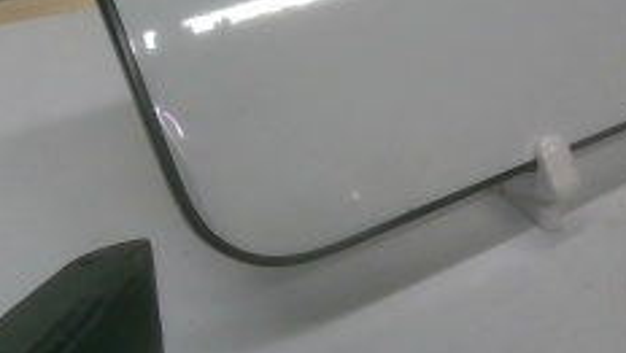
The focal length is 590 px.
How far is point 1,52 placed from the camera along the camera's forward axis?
1.068 ft

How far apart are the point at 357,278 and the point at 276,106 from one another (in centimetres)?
6.6

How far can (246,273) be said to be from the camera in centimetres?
20.0

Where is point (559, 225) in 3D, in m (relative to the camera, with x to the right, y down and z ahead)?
(0.091, 0.018, 0.208)

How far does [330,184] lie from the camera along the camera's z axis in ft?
0.569

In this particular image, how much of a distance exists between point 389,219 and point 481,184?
36 millimetres

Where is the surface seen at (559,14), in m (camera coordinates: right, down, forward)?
(0.087, -0.057, 0.206)

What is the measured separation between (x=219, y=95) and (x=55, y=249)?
0.317ft

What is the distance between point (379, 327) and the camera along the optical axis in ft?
0.591

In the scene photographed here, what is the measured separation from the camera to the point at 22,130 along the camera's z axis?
272mm

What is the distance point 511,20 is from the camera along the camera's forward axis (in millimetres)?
199

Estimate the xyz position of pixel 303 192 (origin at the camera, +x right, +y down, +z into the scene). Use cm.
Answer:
(-0.2, 0.5, 17.1)

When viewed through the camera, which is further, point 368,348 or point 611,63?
point 611,63

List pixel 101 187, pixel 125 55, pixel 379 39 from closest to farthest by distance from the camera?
1. pixel 125 55
2. pixel 379 39
3. pixel 101 187

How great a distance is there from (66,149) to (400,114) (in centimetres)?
15.5

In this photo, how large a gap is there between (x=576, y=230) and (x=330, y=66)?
0.111m

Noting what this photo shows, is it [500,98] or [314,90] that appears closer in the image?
[314,90]

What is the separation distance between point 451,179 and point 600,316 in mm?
65

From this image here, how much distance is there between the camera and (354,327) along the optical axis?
0.181 m

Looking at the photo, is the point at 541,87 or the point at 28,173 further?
the point at 28,173

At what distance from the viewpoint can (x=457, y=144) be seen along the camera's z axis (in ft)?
0.618

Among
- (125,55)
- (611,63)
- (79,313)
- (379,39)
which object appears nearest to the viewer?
(79,313)

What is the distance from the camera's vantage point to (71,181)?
243mm
